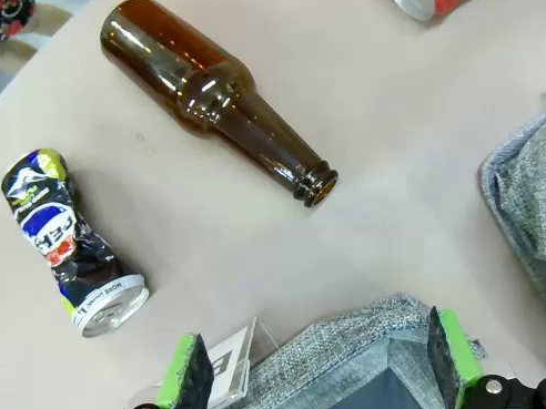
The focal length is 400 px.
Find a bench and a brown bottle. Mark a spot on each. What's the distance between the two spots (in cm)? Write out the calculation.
Bench: at (410, 153), depth ~ 24.2 cm
Brown bottle: at (218, 98), depth ~ 21.7 cm
Gap across the image ~ 11.8 cm
Depth gap = 24.2 - 21.7 = 2.5 cm
Total distance = sqrt(gap across the image**2 + depth gap**2) = sqrt(11.8**2 + 2.5**2) = 12.1 cm
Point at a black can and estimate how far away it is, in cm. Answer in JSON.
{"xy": [70, 245], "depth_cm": 22.3}
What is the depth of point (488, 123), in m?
0.236
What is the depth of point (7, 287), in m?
0.279
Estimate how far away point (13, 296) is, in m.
0.277
